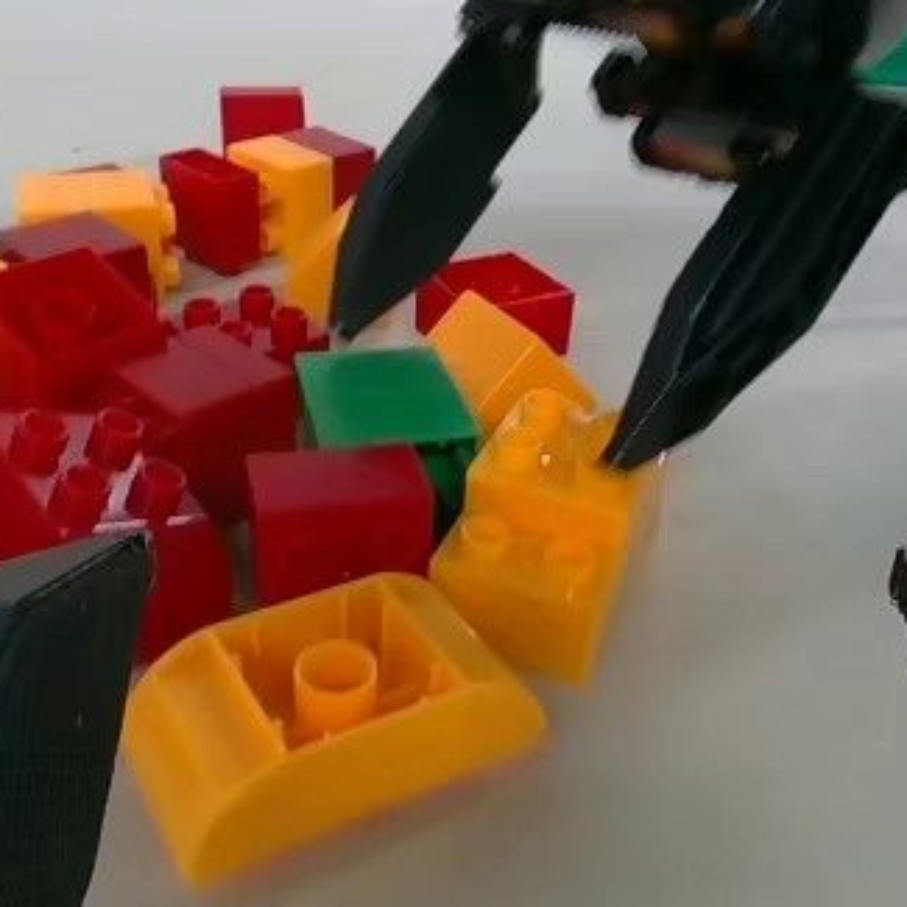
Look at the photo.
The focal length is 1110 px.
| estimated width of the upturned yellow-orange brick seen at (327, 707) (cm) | 3.4 |
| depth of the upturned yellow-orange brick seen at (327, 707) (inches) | 6.2 |
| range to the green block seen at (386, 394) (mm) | 212 |
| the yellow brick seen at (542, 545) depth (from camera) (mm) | 192 |
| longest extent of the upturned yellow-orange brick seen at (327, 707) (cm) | 5.5 |
